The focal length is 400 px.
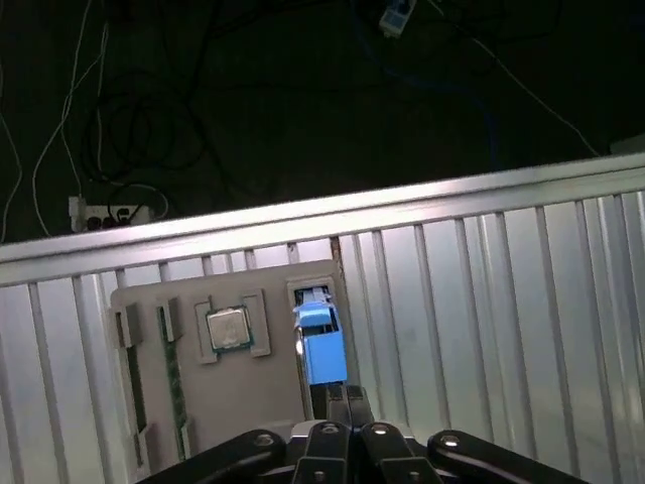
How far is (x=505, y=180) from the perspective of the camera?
14.81 inches

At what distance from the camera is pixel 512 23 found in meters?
1.231

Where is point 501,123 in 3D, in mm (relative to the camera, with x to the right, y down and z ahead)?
(559, -387, 1239)

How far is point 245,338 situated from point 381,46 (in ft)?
3.713

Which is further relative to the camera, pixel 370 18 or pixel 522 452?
pixel 370 18

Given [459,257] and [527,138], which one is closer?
[459,257]

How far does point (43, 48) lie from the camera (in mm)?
1175

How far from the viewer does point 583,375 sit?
0.383 meters

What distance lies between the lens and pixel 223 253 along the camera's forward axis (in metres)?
0.369

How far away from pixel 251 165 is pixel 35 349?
90.6 centimetres

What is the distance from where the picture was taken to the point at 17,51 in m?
1.174

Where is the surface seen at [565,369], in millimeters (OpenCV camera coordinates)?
(236, 119, 383)

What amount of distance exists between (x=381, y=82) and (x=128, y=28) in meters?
0.776

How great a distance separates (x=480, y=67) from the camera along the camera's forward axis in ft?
4.033

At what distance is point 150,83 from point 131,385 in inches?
43.21

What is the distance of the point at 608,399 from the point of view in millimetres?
385

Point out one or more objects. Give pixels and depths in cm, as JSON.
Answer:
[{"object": "square chip", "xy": [229, 327], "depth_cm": 34.8}, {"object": "disk", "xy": [323, 348], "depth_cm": 21.3}, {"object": "grey fixture plate", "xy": [263, 404], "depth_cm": 36.1}]

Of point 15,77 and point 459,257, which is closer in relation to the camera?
point 459,257
